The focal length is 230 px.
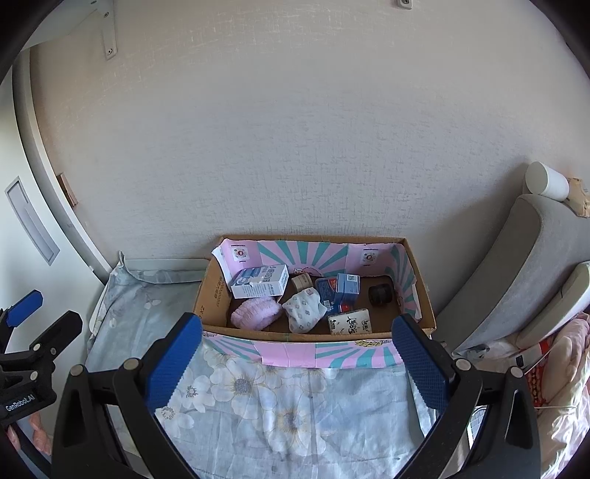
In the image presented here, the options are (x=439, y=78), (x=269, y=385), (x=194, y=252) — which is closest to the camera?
(x=439, y=78)

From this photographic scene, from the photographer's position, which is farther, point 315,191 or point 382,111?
point 315,191

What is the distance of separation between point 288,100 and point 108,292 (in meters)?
0.527

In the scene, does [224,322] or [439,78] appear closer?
[439,78]

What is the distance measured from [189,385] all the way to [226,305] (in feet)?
0.490

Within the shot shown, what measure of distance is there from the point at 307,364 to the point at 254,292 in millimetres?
140

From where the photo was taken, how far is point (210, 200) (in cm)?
33.7

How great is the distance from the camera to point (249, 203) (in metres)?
0.336

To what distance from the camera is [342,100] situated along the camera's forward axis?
228 millimetres

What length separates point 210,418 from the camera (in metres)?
0.237

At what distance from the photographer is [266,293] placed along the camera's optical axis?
0.353m

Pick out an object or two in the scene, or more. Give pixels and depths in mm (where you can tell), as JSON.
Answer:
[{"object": "small white pack", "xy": [349, 321], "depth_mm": 319}, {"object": "cardboard box", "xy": [208, 294], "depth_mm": 311}, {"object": "white cup", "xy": [547, 181]}, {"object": "wall bracket", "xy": [109, 35]}, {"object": "blue floral cloth", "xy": [288, 405], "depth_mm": 258}, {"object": "black jar", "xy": [380, 293], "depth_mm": 352}]

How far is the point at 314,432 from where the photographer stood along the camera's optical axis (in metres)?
0.225

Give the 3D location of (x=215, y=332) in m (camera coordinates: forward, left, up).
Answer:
(0.248, 0.095, -0.102)

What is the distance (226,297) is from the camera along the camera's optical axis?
0.359m

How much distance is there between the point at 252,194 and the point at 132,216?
0.880 ft

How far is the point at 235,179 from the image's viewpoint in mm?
312

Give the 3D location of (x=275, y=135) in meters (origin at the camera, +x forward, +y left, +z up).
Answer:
(0.267, 0.025, 0.144)
